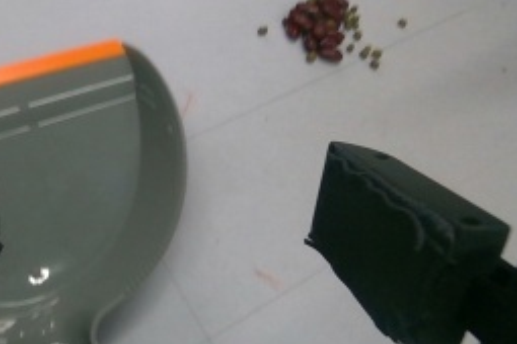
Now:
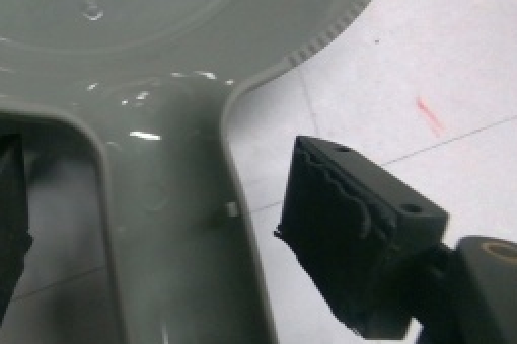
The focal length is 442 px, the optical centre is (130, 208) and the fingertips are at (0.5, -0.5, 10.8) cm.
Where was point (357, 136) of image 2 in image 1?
[218, 304]
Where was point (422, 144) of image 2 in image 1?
[266, 298]
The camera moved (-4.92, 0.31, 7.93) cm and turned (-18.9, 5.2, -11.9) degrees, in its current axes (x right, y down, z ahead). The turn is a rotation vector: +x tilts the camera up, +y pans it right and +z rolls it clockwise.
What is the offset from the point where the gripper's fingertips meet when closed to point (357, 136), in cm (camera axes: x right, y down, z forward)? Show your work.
Match in image 1: (218, 304)
Lens distortion: small
Corrected for the turn = (218, 304) rotated by (18.9, -5.2, 11.9) degrees = (169, 169)
Parallax in x = 169 - 357 = -188 px
Pixels from centre = 169 - 130 = 39 px
Depth = (focal length · move right - pixels from centre · move ahead) / parallax = (442 · (-4.92) - 39 · 7.93) / (-188) = (-2174.64 - 309.27) / (-188) = -2483.91 / (-188) = 13.2 cm
Right of the camera = (x - centre x) · depth / focal length = (357 - 130) · 13.2 / 442 = 6.8 cm
Down from the camera = (y - centre y) · depth / focal length = (136 - 208) · 13.2 / 442 = -2.2 cm
Offset = (right, down, depth) - fingertips = (6.8, -2.2, 13.2) - (0.5, -0.5, 10.8) = (6.3, -1.7, 2.4) cm
If I closed now, would that point be between the fingertips? no
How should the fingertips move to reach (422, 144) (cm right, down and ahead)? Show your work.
Match in image 1: (266, 298)
Lens distortion: small
Corrected for the turn = (266, 298) rotated by (18.9, -5.2, 11.9) degrees = (215, 172)
Parallax in x = 215 - 422 = -207 px
Pixels from centre = 215 - 130 = 85 px
Depth = (focal length · move right - pixels from centre · move ahead) / parallax = (442 · (-4.92) - 85 · 7.93) / (-207) = (-2174.64 - 674.05) / (-207) = -2848.69 / (-207) = 13.8 cm
Right of the camera ≈ 9.3 cm
Down from the camera ≈ -2.0 cm
Offset = (right, down, depth) - fingertips = (9.3, -2.0, 13.8) - (0.5, -0.5, 10.8) = (8.8, -1.5, 3.0) cm
If I closed now, would that point be between the fingertips? no
